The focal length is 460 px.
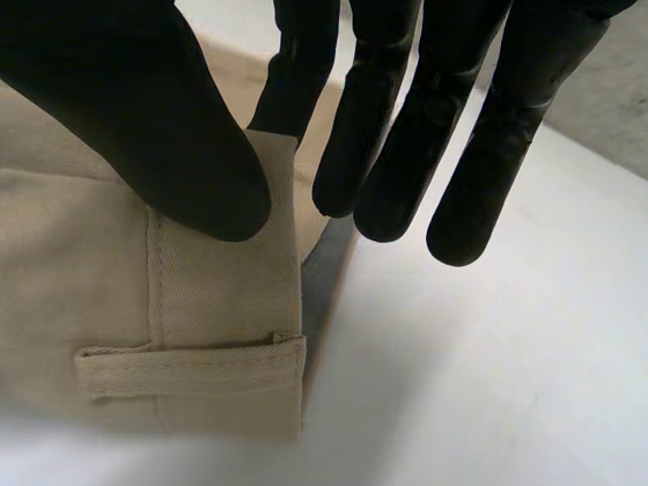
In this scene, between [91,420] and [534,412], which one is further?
[534,412]

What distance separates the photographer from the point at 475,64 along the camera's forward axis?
0.118 m

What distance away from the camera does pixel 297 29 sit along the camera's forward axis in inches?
5.49

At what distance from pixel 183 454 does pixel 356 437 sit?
60 mm

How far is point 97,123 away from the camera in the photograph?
0.209 feet

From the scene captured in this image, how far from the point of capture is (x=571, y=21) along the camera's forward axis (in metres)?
0.093

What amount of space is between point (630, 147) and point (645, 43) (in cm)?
12.3

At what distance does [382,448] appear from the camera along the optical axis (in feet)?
0.527

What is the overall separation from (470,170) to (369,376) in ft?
0.337

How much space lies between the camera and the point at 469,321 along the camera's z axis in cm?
23.4

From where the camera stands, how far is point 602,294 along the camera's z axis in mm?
302

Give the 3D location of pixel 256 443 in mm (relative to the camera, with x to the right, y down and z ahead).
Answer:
(-22, 65, 146)

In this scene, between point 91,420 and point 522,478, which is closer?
point 91,420

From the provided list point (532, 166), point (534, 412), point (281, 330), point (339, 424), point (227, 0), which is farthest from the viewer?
point (227, 0)

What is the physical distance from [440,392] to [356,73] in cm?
13.1

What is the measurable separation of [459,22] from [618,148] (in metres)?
0.610

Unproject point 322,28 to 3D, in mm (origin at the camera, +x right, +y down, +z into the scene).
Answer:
(-1, -66, 141)

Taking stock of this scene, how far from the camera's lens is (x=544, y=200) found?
1.324ft

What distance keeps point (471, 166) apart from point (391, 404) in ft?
0.341

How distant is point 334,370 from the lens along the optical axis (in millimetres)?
181

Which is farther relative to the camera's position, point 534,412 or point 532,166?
point 532,166

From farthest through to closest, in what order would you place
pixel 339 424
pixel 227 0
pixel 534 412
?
pixel 227 0 → pixel 534 412 → pixel 339 424

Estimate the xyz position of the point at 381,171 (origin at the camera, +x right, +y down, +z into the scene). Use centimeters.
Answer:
(1.5, -1.9, 12.4)
